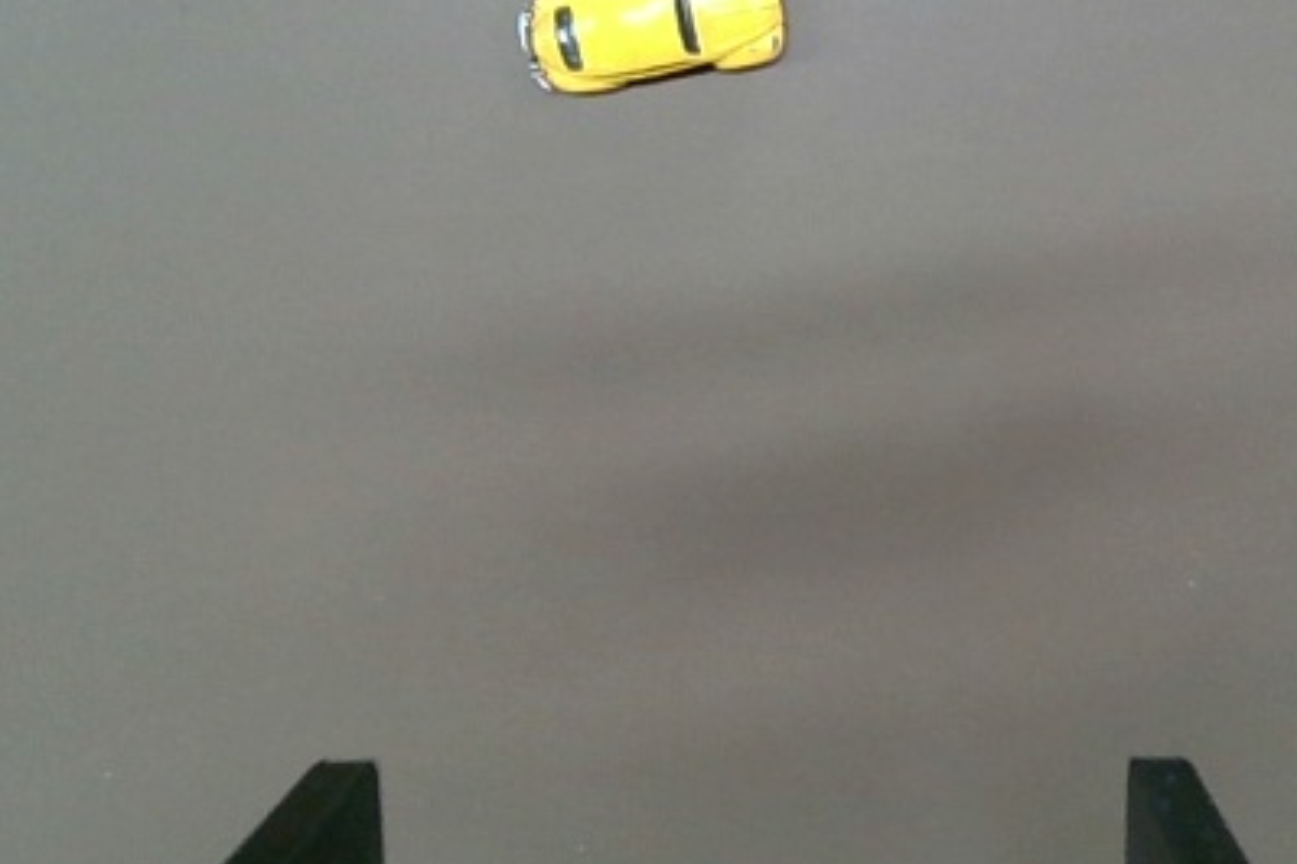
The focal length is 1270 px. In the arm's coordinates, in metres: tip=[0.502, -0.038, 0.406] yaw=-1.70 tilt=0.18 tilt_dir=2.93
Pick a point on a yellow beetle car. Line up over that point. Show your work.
Yellow beetle car: at (601, 34)
Going straight down, the gripper lands at: (827, 194)
Offset right in the image ≈ -0.090 m
Offset up in the image ≈ 0.074 m
Image right, in the arm's axes = (cos(yaw), sin(yaw)) = (cos(-1.70), sin(-1.70)) = (-0.129, -0.992)
Image up, in the arm's axes = (-sin(yaw), cos(yaw)) = (0.992, -0.129)
Move = offset right × image right + offset up × image up = -0.090 × (-0.129, -0.992) + 0.074 × (0.992, -0.129) = (0.085, 0.080) m
New position = tip + move = (0.502, -0.038) + (0.085, 0.080) = (0.587, 0.042) m
Distance to move = √(0.085² + 0.080²) = 0.117 m
Lined up to begin with (within 0.02 m)? 0.117 ≥ 0.02, so no
